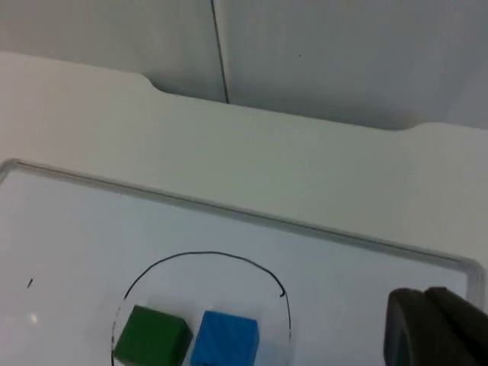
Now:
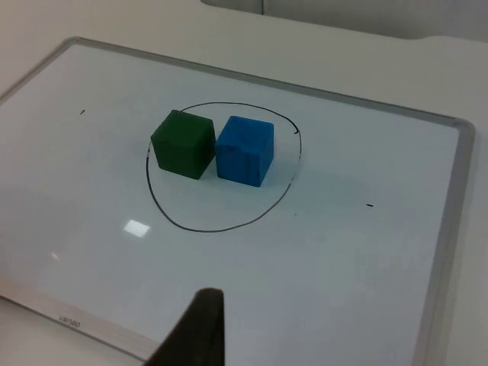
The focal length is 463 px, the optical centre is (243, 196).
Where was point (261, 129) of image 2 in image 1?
[243, 331]
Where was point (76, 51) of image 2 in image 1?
[16, 181]
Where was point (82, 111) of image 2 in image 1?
[30, 281]
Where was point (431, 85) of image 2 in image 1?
[428, 206]
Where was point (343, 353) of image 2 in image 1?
out of view
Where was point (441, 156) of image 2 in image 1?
hidden
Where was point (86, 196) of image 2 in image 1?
out of view
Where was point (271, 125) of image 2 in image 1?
[254, 323]
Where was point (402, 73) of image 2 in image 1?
[393, 189]
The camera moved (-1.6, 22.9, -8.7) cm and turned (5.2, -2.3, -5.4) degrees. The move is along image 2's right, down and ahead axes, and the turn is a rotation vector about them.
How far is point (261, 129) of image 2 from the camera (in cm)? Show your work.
Match in image 1: (243, 331)
Lens distortion: small
With the camera's turn undone = (243, 331) rotated by (-5.2, 2.3, 5.4) degrees = (247, 378)
Parallax in y = 378 − 129 = 249 px
Pixels from centre = 378 − 196 = 182 px
Depth = (focal length × move down − pixels from centre × move ahead) / parallax = (463 × 22.9 − 182 × (-8.7)) / 249 = (10602.7 − (-1583.4)) / 249 = 12186.1 / 249 = 48.9 cm
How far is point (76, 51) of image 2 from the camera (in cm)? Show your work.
Match in image 1: (16, 181)
Lens distortion: small
With the camera's turn undone = (16, 181) rotated by (-5.2, 2.3, 5.4) degrees = (39, 203)
Parallax in y = 203 − 51 = 152 px
Pixels from centre = 203 − 196 = 7 px
Depth = (focal length × move down − pixels from centre × move ahead) / parallax = (463 × 22.9 − 7 × (-8.7)) / 152 = (10602.7 − (-60.9)) / 152 = 10663.6 / 152 = 70.2 cm
